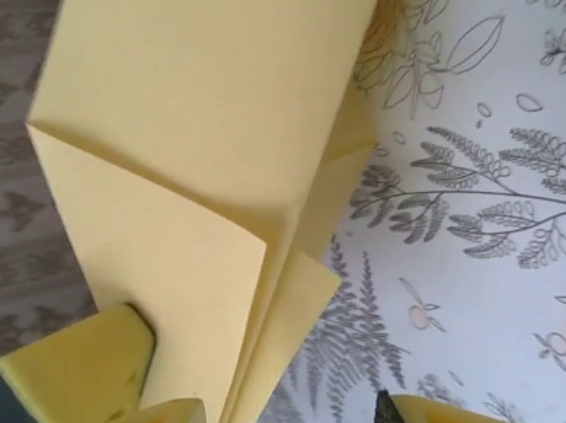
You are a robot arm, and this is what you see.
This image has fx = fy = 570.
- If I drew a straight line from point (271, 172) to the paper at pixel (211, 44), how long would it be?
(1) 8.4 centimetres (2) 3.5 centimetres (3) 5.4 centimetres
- (2)
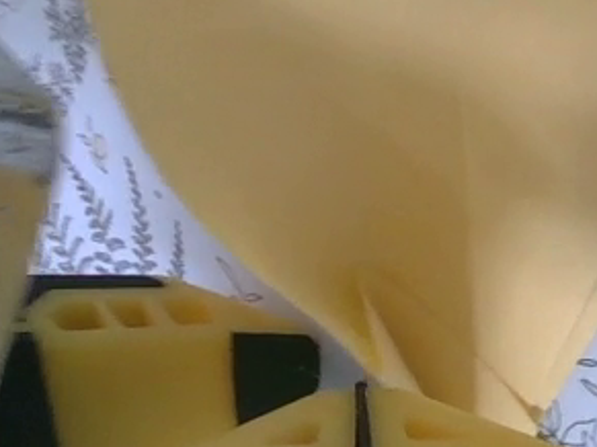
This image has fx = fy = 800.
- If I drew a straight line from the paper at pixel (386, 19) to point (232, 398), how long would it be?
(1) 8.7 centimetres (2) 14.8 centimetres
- (1)
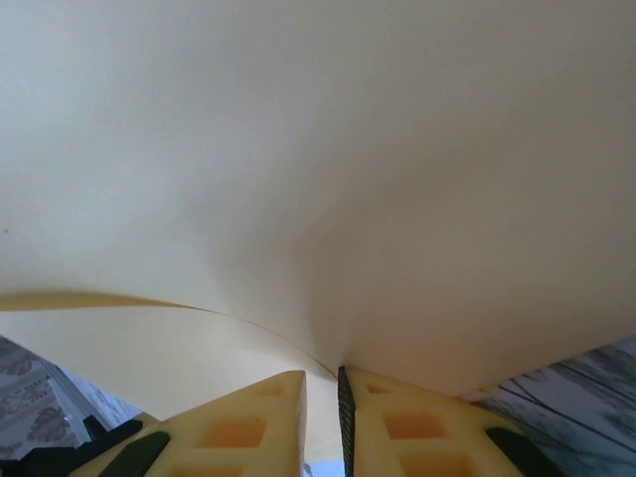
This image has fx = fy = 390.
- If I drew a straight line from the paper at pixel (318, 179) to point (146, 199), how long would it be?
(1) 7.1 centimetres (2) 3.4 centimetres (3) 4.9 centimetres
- (3)
